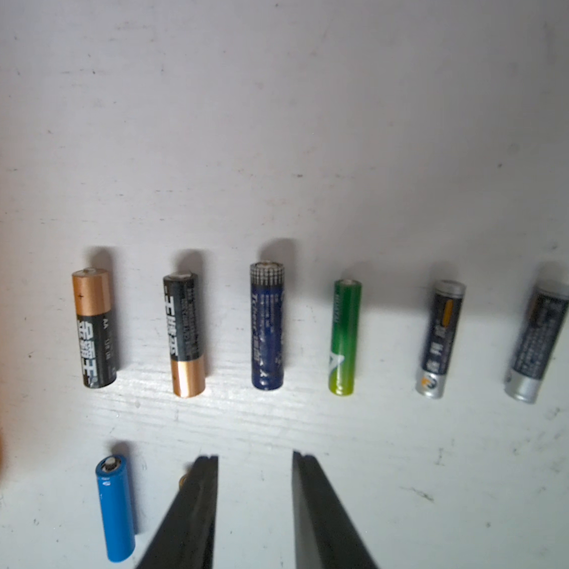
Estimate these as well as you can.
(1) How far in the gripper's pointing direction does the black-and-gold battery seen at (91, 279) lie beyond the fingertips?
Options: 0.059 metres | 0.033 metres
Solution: 0.059 metres
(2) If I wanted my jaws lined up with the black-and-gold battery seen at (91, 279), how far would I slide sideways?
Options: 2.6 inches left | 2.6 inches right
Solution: 2.6 inches left
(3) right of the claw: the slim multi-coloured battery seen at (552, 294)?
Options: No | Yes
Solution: Yes
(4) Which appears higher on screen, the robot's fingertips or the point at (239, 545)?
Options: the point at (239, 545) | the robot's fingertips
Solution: the robot's fingertips
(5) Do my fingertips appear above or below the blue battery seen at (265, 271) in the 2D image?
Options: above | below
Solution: below
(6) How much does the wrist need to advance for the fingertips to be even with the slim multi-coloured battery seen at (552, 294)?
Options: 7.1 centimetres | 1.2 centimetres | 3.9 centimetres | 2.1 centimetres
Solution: 3.9 centimetres
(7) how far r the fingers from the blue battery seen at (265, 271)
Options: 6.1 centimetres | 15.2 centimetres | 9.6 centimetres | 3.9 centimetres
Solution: 6.1 centimetres
